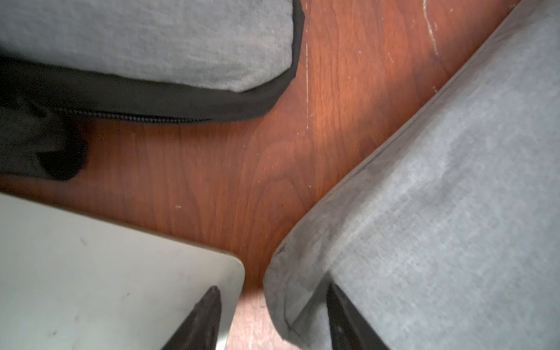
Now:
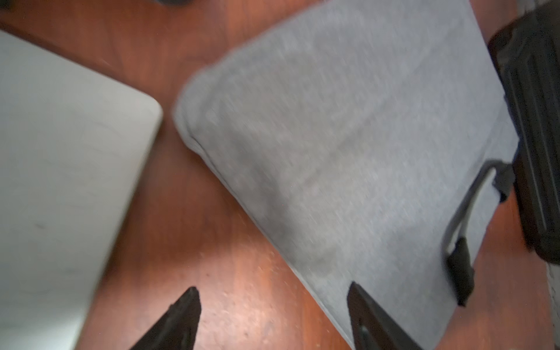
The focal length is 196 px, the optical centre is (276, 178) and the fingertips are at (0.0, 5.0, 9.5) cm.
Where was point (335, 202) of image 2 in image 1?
out of view
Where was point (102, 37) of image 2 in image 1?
[175, 176]
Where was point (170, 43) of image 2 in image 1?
[249, 164]
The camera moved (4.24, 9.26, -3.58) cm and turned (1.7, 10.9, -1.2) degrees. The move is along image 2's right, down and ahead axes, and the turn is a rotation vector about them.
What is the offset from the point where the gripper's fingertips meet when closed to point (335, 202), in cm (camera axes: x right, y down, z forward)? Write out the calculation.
Match in image 1: out of view, so can't triangulate
Depth by eye ≈ 15.8 cm
Right of the camera = (x − centre x) × depth / focal length = (335 − 276) × 15.8 / 196 = 4.8 cm
Down from the camera = (y − centre y) × depth / focal length = (202 − 178) × 15.8 / 196 = 1.9 cm
Offset = (right, down, depth) − fingertips = (4.8, 1.9, 15.8) − (0.0, 5.0, 9.5) = (4.8, -3.1, 6.3) cm
If I closed now, would that point be between the fingertips? no
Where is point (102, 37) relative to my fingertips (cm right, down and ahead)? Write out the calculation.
Match in image 1: (175, 176)
Lens distortion: small
Corrected for the turn = (175, 176) rotated by (-1.7, -10.9, 1.2) degrees = (122, 179)
Parallax in y = 179 − 37 = 142 px
Pixels from centre = 179 − 178 = 1 px
Depth = (focal length × move down − pixels from centre × move ahead) / parallax = (196 × 9.26 − 1 × (-3.58)) / 142 = (1814.96 − (-3.58)) / 142 = 1818.54 / 142 = 12.8 cm
Right of the camera ≈ -11.4 cm
Down from the camera ≈ -8.7 cm
Offset = (right, down, depth) − fingertips = (-11.4, -8.7, 12.8) − (0.0, 5.0, 9.5) = (-11.4, -13.7, 3.3) cm
If I closed now, would that point be between the fingertips? no
